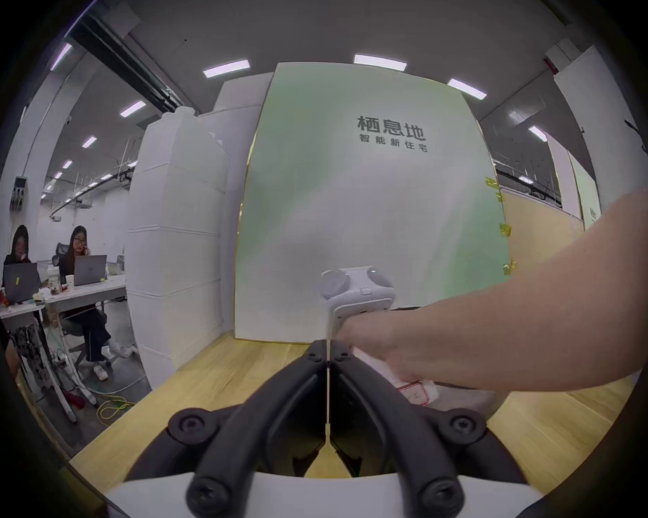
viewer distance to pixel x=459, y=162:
68.4 centimetres
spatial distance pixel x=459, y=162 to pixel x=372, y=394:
99.0 centimetres
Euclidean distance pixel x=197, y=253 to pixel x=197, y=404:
41.8 centimetres
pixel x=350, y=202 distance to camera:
65.7 centimetres
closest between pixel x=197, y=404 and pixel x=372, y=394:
pixel x=372, y=394
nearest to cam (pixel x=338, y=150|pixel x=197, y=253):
pixel x=197, y=253
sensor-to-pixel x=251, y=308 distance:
56.4 centimetres
